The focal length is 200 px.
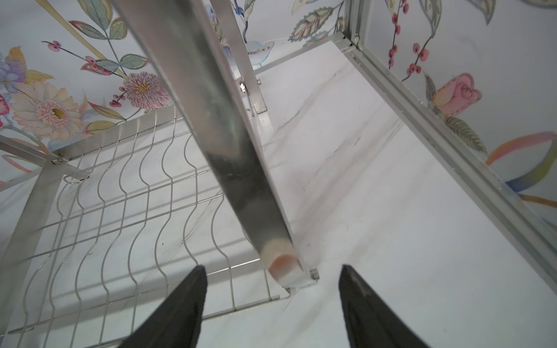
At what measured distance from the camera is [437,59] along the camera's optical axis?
0.288 meters

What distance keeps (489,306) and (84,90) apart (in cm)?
66.8

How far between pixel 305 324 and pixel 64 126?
0.590 meters

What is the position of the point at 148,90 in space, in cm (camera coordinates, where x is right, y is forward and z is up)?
(-27.0, 42.6, 15.3)

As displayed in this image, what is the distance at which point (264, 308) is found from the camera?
0.723 ft

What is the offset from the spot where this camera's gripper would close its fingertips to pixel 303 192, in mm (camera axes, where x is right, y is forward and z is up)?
(46, 175, 14)

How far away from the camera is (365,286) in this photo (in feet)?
0.248

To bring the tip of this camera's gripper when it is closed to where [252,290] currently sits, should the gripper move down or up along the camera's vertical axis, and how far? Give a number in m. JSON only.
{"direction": "down", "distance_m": 0.089}

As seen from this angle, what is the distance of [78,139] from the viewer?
1.496 ft

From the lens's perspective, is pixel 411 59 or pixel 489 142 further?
pixel 411 59

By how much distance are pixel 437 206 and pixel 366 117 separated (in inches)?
5.71

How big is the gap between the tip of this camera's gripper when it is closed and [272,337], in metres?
0.166

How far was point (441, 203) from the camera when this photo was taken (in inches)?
8.87

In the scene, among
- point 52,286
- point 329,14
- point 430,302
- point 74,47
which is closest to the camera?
point 430,302

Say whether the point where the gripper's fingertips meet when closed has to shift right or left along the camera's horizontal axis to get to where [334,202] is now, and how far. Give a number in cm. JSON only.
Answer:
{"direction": "right", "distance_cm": 8.4}

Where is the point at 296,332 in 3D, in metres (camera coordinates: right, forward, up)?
(0.027, 0.204, -0.165)

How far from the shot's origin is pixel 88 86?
38.8 centimetres

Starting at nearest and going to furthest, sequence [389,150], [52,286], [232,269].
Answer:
[232,269] < [389,150] < [52,286]

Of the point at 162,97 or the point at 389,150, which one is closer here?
the point at 389,150

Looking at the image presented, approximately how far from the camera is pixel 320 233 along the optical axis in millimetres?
241

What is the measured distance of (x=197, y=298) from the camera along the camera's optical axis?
0.083 m

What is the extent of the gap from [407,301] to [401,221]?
76 mm

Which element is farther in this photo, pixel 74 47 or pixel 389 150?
pixel 74 47

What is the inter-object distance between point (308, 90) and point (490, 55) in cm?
22.8

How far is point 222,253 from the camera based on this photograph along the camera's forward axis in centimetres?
25.7

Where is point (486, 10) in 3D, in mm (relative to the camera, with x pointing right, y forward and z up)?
(240, 215, 160)
